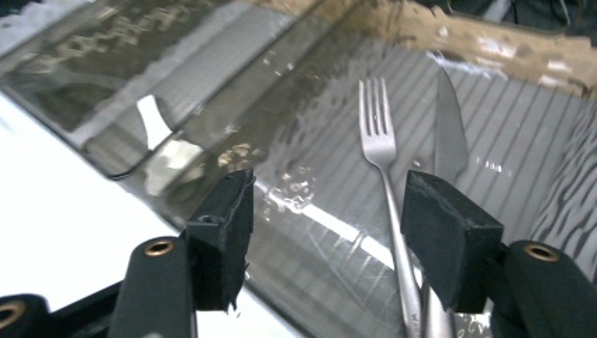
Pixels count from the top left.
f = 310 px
In this image, the depth of the knife at <449, 130> is roughly 8.7 inches.
The distance between the lens and point <19, 144> is 11.3 inches.
From the knife at <449, 130> to the fork at <383, 175> it is 2.5 inches.
Along the camera's viewing axis, point <406, 38> is 10.8 inches out.
Taking depth into account, point <102, 217> and point <156, 189> are 4.7 inches apart.
From where the picture was taken, the fork at <383, 175> is about 8.2 inches away.
